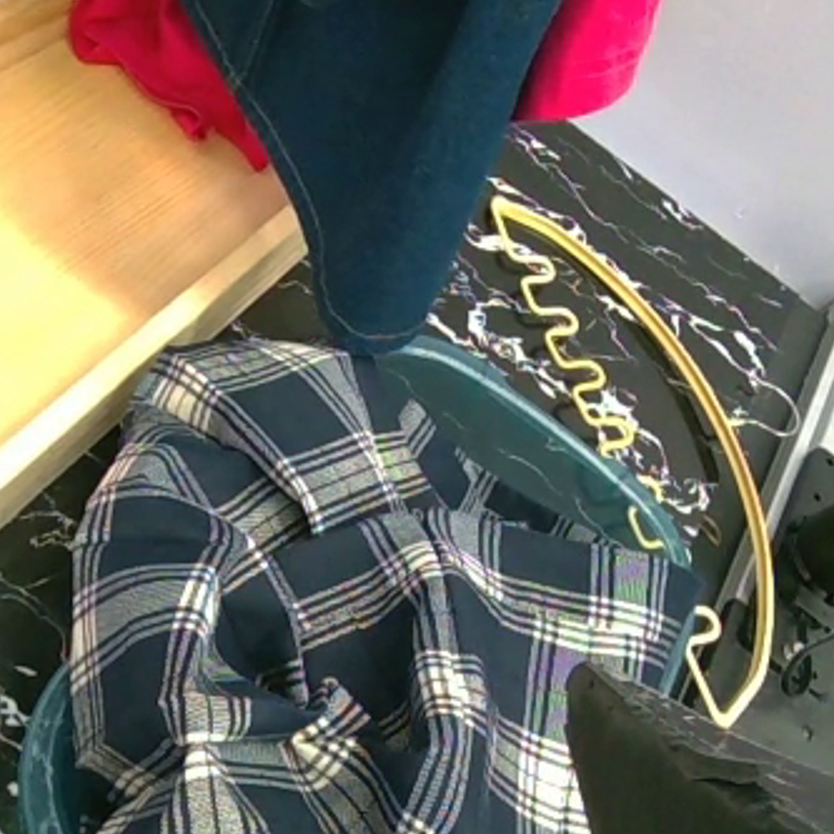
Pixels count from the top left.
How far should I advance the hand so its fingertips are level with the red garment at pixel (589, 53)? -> 337 millimetres
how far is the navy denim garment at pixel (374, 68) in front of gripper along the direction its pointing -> 375 millimetres
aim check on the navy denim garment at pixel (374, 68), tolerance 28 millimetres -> no
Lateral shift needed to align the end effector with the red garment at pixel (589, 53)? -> right: 118 millimetres
